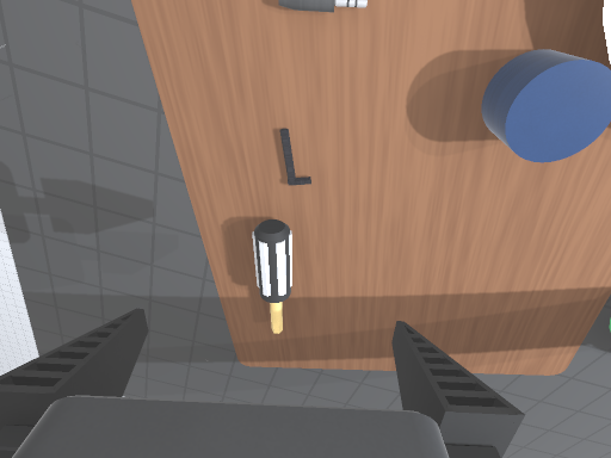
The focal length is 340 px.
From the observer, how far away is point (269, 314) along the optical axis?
27.4 centimetres

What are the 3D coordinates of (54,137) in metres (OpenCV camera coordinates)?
(-0.148, -0.054, 0.202)

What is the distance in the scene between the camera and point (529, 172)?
19.0cm

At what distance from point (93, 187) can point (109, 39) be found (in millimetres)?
92

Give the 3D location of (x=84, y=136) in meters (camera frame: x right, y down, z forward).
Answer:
(-0.129, -0.054, 0.200)

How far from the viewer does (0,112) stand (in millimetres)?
196

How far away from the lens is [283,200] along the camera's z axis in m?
0.21

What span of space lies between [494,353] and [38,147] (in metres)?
0.35

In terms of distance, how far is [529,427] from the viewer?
33.6 cm

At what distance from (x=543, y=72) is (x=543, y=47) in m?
0.03

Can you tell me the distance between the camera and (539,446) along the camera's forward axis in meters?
0.35

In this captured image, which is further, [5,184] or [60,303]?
[60,303]

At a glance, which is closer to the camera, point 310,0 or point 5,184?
point 310,0

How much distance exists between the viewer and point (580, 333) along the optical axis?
258 millimetres

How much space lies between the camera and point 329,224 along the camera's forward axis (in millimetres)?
221

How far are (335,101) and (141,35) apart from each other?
10.0 centimetres
